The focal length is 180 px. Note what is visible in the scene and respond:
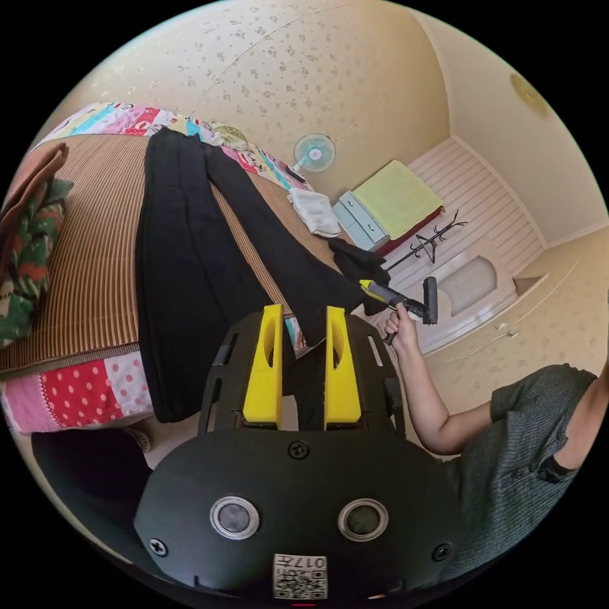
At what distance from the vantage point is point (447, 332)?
2.243 metres

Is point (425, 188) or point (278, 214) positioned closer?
point (278, 214)

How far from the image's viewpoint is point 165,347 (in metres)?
0.201

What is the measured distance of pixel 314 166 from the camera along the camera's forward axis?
1460 millimetres

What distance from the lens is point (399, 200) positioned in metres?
2.124

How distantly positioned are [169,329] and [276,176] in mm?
1409

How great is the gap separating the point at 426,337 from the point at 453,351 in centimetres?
117.8

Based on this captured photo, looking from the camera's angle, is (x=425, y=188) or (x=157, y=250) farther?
(x=425, y=188)

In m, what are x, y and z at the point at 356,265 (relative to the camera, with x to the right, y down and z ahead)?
(0.277, -0.257, 0.967)

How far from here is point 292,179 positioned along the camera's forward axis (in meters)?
1.395

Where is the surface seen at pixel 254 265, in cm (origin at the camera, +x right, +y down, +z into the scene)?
(-13.6, -11.8, 44.5)

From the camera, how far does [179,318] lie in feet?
0.769

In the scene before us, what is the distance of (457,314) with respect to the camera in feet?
7.011

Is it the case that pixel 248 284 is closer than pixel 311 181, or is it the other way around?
pixel 248 284

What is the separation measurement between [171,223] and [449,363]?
1928mm

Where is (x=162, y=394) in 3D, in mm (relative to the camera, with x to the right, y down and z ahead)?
(-191, 110, 176)

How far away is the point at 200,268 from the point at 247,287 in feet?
0.335

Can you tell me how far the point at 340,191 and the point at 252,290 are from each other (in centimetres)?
282.6

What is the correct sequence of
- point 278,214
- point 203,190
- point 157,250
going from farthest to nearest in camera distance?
1. point 278,214
2. point 203,190
3. point 157,250

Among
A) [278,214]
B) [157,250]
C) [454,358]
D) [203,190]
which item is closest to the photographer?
[157,250]

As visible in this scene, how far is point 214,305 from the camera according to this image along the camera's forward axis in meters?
0.289

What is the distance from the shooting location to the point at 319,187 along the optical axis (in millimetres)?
2193

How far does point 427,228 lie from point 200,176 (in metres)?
2.956
